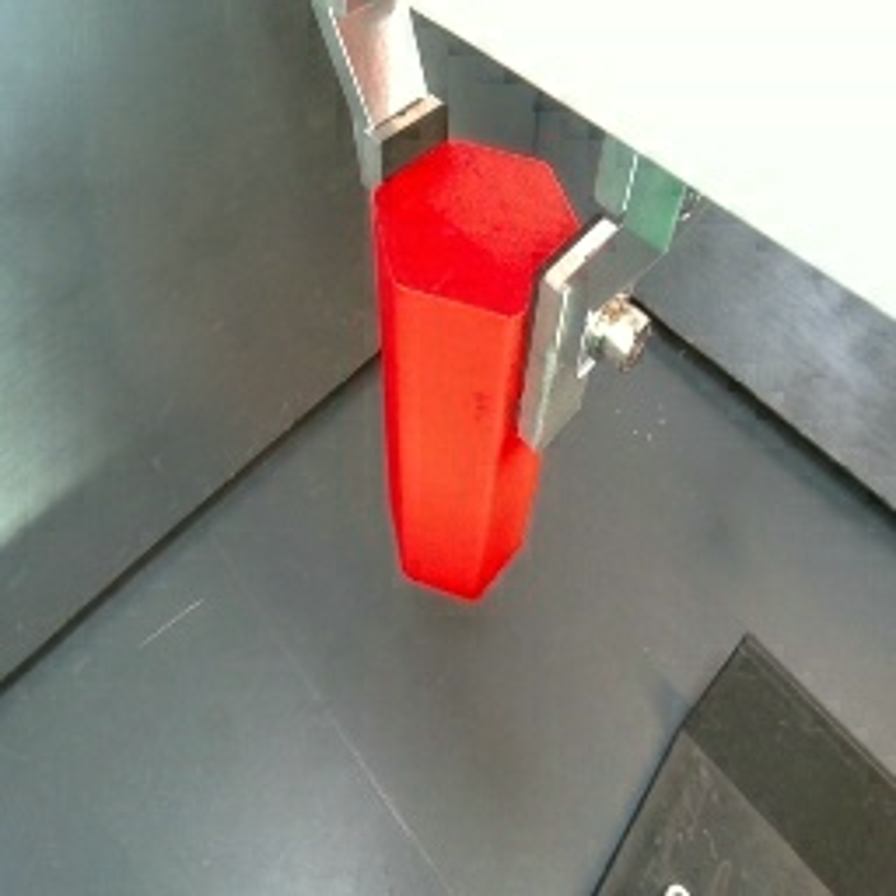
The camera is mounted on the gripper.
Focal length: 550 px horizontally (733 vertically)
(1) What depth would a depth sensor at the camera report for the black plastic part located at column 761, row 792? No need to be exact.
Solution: roughly 0.22 metres
